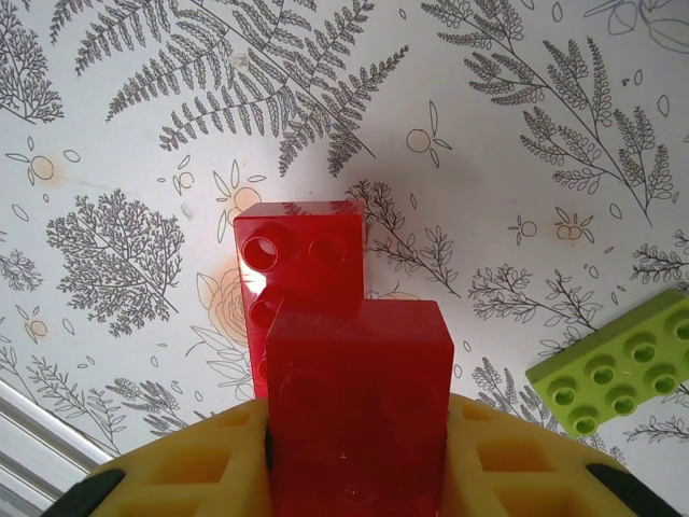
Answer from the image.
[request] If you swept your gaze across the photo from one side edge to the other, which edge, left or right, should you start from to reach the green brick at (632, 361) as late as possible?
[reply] left
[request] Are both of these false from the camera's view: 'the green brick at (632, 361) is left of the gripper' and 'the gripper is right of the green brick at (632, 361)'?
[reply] yes
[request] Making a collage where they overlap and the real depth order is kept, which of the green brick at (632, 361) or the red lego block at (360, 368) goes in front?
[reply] the red lego block
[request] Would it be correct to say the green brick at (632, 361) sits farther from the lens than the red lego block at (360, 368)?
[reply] yes
